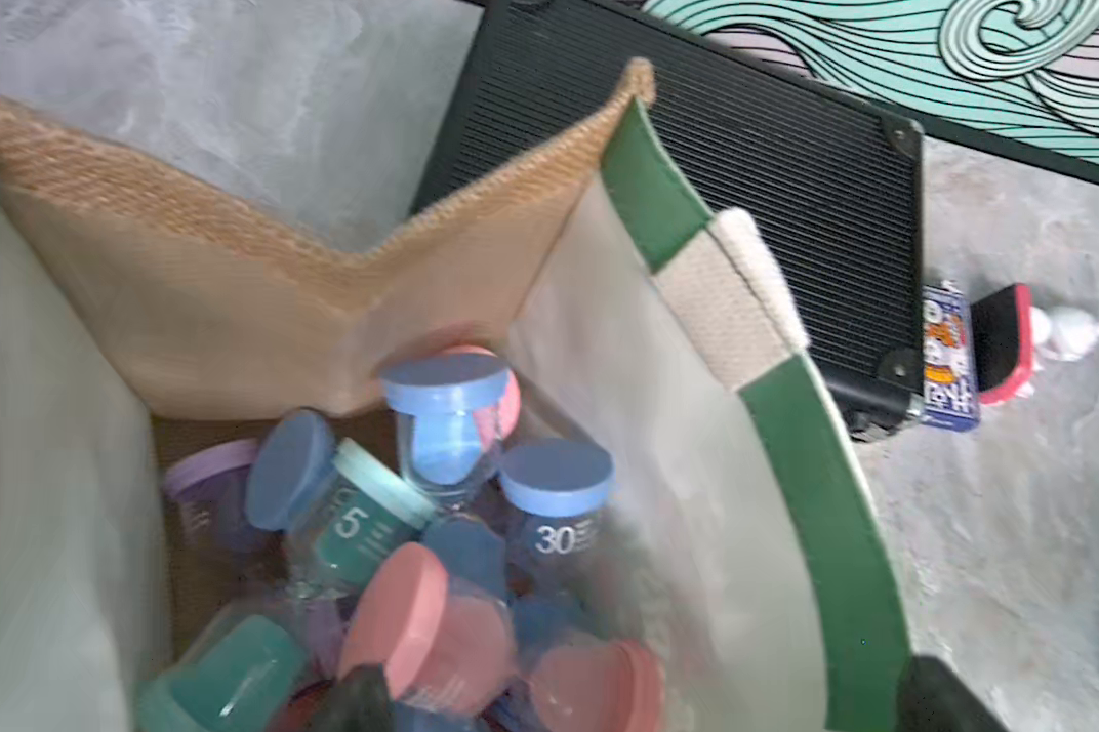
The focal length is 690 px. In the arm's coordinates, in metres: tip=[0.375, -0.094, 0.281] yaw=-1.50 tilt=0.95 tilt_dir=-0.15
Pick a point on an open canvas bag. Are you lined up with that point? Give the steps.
Open canvas bag: pixel (812, 492)
Where the gripper would land if it went straight down: (510, 658)
Offset right in the image: about 0.065 m
Offset up in the image: about 0.038 m
Image right, in the arm's axes = (cos(yaw), sin(yaw)) = (cos(-1.50), sin(-1.50)) = (0.071, -0.997)
Image up, in the arm's axes = (-sin(yaw), cos(yaw)) = (0.997, 0.071)
Move = offset right * image right + offset up * image up = 0.065 * (0.071, -0.997) + 0.038 * (0.997, 0.071) = (0.043, -0.062) m
New position = tip + move = (0.375, -0.094) + (0.043, -0.062) = (0.418, -0.156) m
Distance to move = sqrt(0.043^2 + (-0.062)^2) = 0.075 m
Lined up (within 0.02 m)? 0.075 >= 0.02, so no
